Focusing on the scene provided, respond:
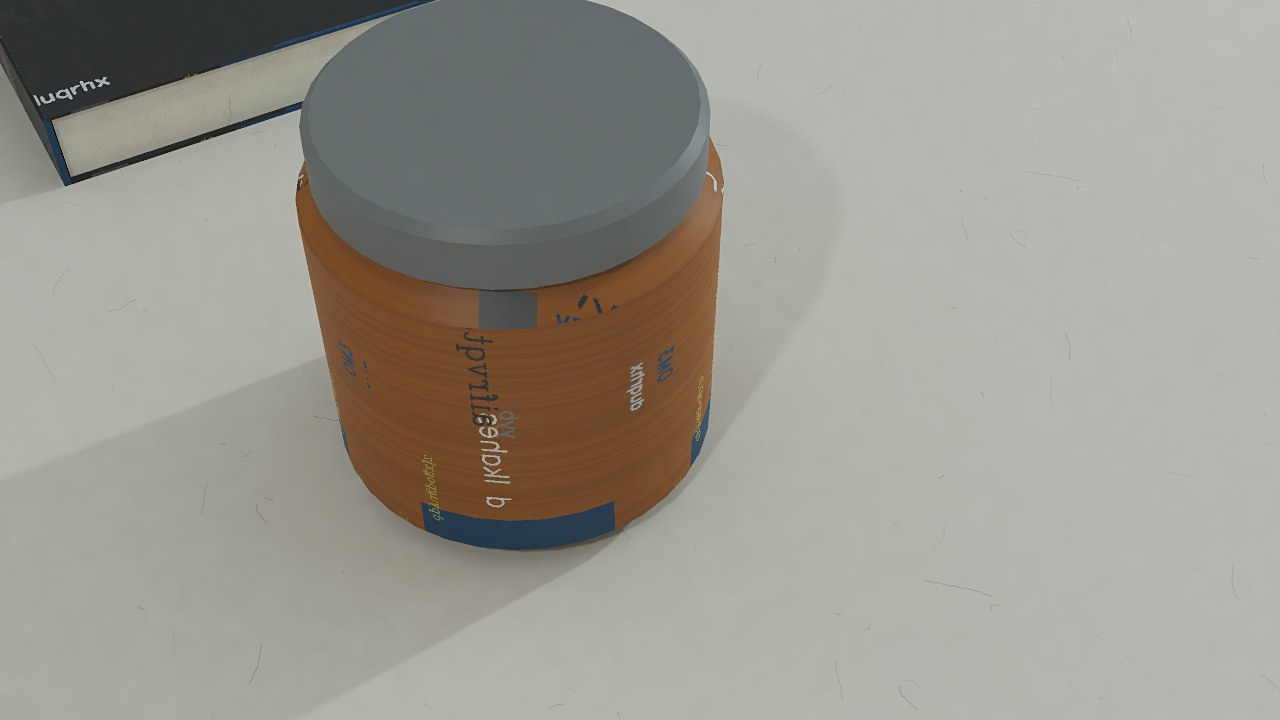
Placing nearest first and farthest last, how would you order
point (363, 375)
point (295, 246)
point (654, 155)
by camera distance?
point (654, 155) → point (363, 375) → point (295, 246)

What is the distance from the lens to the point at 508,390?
29.4cm

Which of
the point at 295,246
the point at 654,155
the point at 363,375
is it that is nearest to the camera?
the point at 654,155

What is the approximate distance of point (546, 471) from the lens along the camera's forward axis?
313 mm

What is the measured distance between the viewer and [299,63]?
44.2cm

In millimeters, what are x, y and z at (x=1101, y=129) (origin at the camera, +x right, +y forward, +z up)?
(136, 446, 68)

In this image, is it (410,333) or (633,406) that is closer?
(410,333)

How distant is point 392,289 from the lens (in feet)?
0.94

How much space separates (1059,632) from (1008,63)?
210 mm

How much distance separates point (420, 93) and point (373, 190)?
30 millimetres

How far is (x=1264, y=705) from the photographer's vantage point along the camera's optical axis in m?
0.31

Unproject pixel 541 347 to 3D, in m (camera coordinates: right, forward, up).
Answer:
(-0.019, 0.286, 0.002)

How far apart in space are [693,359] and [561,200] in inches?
2.29

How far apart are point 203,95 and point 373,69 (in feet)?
0.48

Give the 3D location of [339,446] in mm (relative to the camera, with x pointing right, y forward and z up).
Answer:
(-72, 359, -21)

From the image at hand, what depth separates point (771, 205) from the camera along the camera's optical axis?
1.381ft

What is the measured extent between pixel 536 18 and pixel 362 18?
0.14 metres

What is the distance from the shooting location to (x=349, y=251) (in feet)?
0.95

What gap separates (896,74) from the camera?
464mm

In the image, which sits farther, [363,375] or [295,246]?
[295,246]

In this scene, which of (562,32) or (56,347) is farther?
(56,347)

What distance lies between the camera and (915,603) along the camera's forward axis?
330 millimetres
